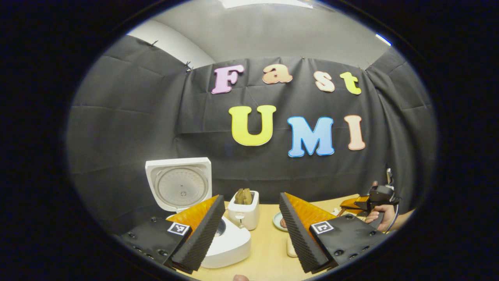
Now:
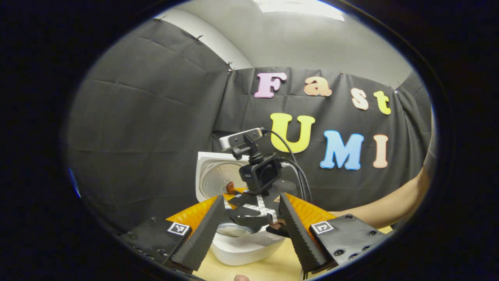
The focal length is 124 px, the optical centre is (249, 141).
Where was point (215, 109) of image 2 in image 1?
[174, 112]
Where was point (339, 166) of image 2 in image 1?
[310, 153]
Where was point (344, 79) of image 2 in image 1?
[305, 63]
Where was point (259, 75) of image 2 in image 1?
[215, 70]
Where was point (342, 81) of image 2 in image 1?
[304, 65]
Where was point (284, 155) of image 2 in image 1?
[248, 149]
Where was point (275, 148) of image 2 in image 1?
[237, 143]
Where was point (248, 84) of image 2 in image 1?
[205, 82]
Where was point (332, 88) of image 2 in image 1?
[293, 73]
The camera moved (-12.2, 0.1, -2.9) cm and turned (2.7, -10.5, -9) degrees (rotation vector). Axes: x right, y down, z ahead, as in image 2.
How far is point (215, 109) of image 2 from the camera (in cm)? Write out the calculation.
Match in image 1: (174, 112)
Lens distortion: too large to triangulate
Depth ≈ 113.3 cm
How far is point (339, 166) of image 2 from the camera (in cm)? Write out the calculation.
Match in image 1: (310, 153)
Lens distortion: too large to triangulate
Depth ≈ 75.6 cm
